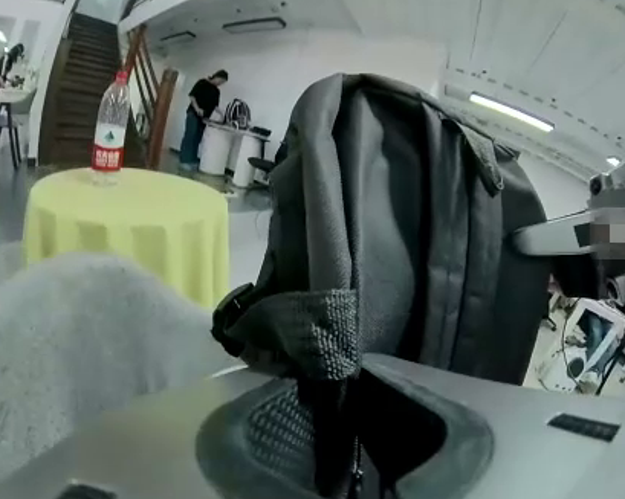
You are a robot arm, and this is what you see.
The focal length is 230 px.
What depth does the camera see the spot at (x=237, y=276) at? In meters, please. 1.720 m.
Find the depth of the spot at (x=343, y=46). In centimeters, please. 241.0 cm.
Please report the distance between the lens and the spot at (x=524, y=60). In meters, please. 1.417 m.
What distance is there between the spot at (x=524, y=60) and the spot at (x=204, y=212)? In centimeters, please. 335.4 cm.
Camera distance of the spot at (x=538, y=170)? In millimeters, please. 3155 mm.
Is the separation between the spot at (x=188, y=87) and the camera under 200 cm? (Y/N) N.
